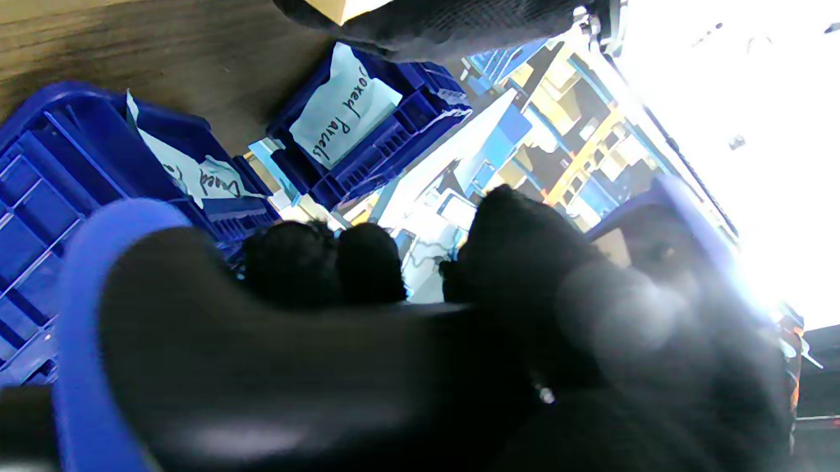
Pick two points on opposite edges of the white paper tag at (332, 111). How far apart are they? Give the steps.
True span ≈ 12.4 cm
Edge pixels: (301, 146), (368, 73)
Span in pixels = √((368 − 301)² + (146 − 73)²) = 99 px
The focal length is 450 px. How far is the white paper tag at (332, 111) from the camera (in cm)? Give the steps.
Depth = focal length × true span / span in pixels = 450 × 12.4 / 99 = 56.4 cm
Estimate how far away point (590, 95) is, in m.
1.12
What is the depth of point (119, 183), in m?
0.25
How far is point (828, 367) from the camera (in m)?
2.14
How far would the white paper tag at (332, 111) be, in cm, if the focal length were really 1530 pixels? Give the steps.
Depth = focal length × true span / span in pixels = 1530 × 12.4 / 99 = 191.6 cm
